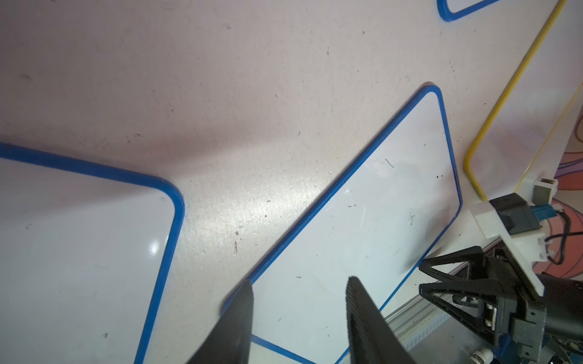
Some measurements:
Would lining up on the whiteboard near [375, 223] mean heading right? Yes.
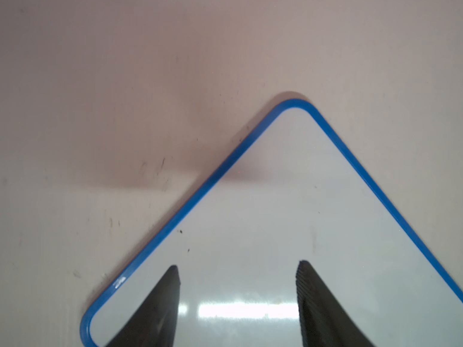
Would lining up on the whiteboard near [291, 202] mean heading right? Yes.
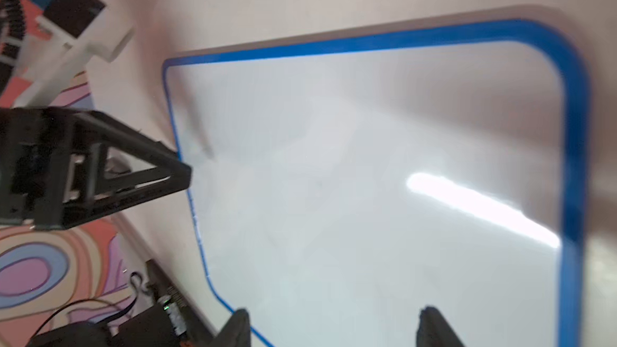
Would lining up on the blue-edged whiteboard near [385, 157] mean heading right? Yes.
